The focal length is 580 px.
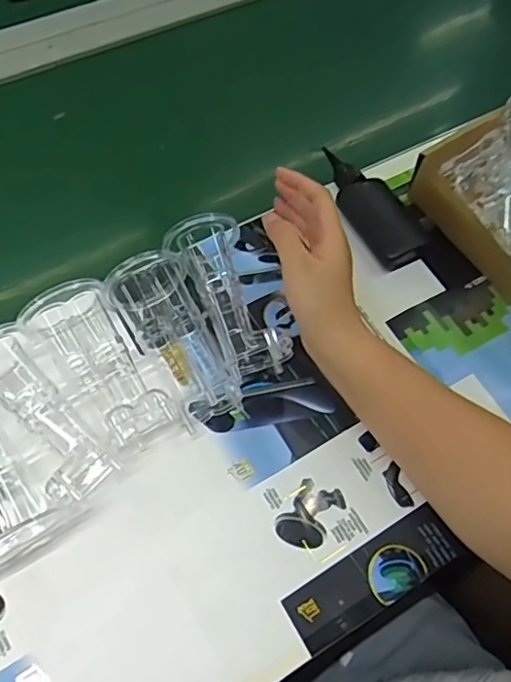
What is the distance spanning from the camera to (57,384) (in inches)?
17.38

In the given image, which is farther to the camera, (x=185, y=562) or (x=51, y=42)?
(x=51, y=42)

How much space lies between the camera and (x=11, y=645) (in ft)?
1.27

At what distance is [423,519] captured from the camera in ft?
1.40

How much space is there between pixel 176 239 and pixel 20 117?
267mm

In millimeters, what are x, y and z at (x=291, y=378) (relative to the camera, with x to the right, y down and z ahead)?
(31, 31, 486)

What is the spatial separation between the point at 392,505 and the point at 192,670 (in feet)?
0.59

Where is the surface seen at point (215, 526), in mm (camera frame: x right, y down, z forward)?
(-29, 135, 428)

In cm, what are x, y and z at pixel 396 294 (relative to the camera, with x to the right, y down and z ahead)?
(12.5, -4.1, 51.1)

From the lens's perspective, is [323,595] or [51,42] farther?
[51,42]

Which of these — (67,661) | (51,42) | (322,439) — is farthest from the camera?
(51,42)

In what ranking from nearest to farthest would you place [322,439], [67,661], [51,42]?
[67,661] → [322,439] → [51,42]

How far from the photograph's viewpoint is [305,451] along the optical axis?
45.4 centimetres

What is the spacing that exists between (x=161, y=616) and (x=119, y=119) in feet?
1.61

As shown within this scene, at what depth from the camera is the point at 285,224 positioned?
1.413ft

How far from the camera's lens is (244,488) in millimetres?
439

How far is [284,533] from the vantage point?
0.43 m

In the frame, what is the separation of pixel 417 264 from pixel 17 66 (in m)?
0.49

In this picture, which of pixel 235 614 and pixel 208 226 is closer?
pixel 235 614

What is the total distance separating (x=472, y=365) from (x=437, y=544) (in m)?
0.15

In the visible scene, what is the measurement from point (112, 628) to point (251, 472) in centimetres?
14.0

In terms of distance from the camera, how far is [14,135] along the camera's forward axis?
608 mm

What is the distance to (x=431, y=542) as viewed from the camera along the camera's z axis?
42.6 cm
